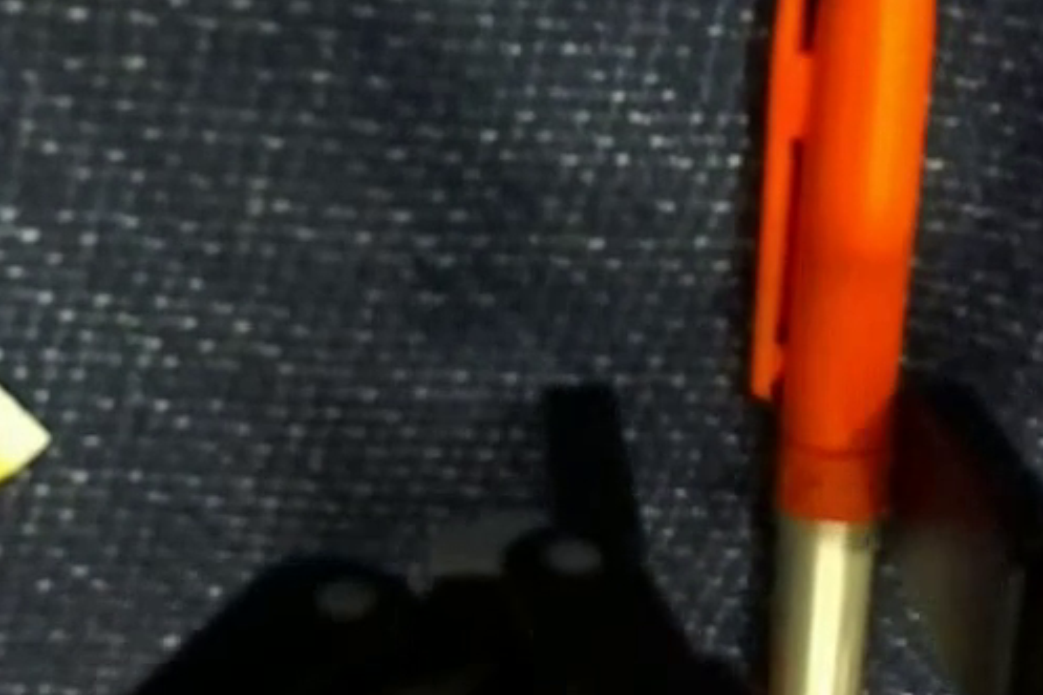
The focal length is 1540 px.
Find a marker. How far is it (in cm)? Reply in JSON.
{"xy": [853, 51], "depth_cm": 15.5}
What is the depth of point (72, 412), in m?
0.162
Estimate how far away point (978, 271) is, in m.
0.172
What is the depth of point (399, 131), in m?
0.157
